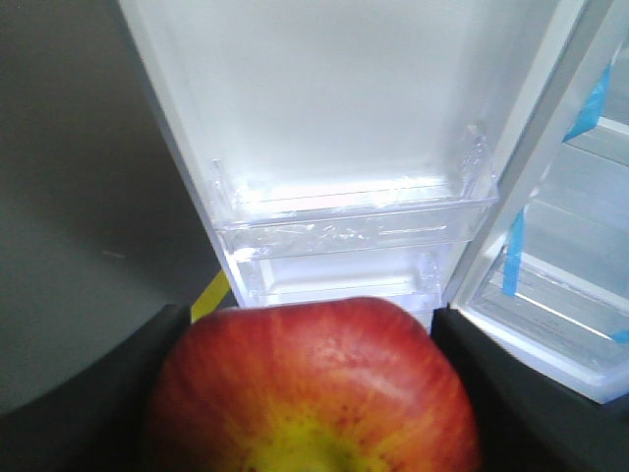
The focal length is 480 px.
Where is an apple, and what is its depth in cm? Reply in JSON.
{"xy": [341, 385], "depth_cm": 8.8}
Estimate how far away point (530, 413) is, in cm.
7.4
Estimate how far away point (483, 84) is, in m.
0.45
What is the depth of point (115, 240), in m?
1.37
